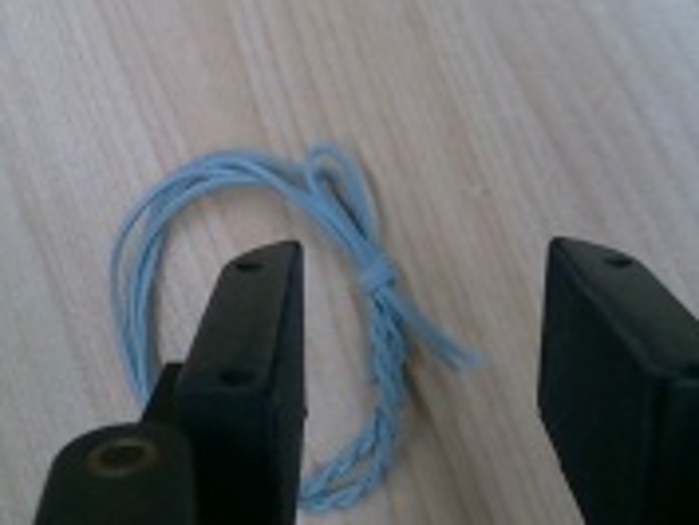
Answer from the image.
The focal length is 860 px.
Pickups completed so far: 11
Query: Report the depth value at point column 108, row 112. (in inches)
Result: 6.0 inches
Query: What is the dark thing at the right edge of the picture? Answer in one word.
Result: Gripper
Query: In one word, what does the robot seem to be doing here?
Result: Grasping
Query: Of point column 211, row 361 and the coil at column 381, row 282, which has the smaller depth?
Result: Point column 211, row 361
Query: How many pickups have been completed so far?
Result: 11 pickups
Query: Tell me how far it is between the coil at column 381, row 282 and point column 37, row 396. (in inches)
Result: 2.5 inches
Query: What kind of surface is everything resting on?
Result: A light wood-grain surface
